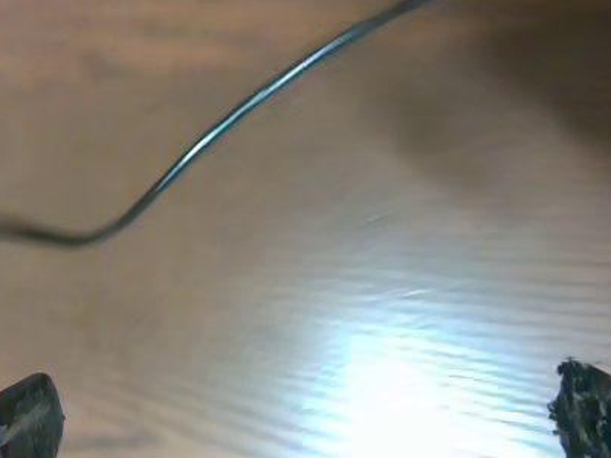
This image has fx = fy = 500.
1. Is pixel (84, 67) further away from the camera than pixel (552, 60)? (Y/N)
Y.
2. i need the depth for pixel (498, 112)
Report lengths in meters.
0.168
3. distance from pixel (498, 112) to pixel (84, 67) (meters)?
0.192
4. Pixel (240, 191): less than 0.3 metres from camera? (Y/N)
Y.
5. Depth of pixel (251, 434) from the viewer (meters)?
0.222
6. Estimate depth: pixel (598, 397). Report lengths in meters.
0.084
